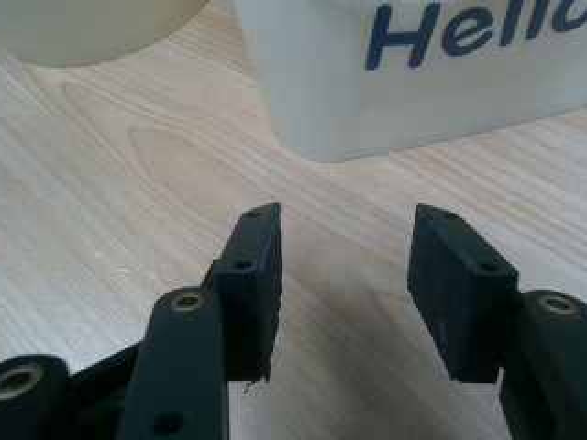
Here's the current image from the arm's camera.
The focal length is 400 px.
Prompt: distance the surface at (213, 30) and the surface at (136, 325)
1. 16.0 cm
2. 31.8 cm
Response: 1. 16.0 cm

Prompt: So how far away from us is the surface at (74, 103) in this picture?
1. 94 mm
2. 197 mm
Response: 2. 197 mm

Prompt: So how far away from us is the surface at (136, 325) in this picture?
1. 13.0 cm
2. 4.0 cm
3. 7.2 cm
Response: 1. 13.0 cm

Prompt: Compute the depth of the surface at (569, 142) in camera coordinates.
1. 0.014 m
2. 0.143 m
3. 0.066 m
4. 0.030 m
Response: 2. 0.143 m

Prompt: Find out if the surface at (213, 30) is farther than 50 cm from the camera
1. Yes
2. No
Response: 2. No

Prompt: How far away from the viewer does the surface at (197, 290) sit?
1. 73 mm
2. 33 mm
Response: 1. 73 mm

